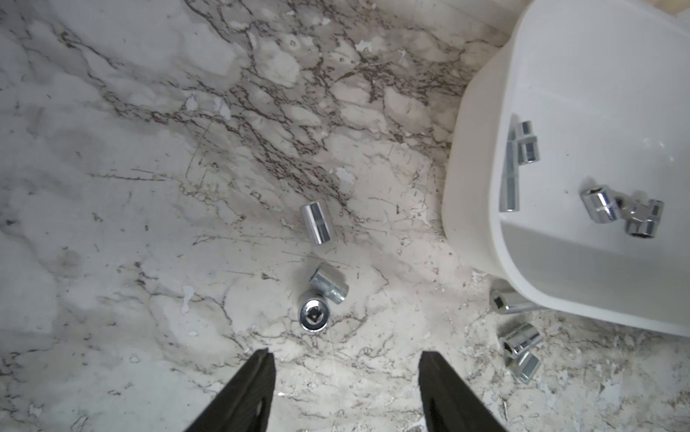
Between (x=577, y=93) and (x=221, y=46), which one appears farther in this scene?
(x=577, y=93)

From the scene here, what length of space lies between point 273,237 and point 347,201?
0.06 metres

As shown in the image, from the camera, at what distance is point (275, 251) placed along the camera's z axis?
16.4cm

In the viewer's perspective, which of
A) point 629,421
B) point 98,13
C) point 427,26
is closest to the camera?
point 98,13

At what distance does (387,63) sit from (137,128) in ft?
0.55

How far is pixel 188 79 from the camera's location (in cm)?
15.7

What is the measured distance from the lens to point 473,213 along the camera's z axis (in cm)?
13.5

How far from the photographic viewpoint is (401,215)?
0.594 ft

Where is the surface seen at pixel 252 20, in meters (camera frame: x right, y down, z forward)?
(-0.061, -0.119, 0.165)

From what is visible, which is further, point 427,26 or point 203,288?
point 427,26

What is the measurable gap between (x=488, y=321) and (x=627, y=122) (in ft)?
0.66

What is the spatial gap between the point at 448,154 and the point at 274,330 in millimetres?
172

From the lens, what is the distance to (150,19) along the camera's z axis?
0.15 metres

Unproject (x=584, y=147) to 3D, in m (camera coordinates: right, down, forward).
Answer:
(0.202, -0.053, 0.209)

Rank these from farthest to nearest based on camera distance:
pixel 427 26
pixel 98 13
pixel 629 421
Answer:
pixel 629 421
pixel 427 26
pixel 98 13

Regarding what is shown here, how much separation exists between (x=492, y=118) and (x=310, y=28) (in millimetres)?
130

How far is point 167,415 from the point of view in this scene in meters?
0.15

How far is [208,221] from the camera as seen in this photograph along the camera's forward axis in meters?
0.16

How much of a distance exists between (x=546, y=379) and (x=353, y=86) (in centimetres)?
26.9

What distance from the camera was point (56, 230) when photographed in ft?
0.47

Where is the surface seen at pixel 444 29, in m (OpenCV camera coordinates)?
(0.075, -0.132, 0.190)

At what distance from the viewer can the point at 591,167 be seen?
0.21 meters

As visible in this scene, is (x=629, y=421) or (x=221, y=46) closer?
(x=221, y=46)
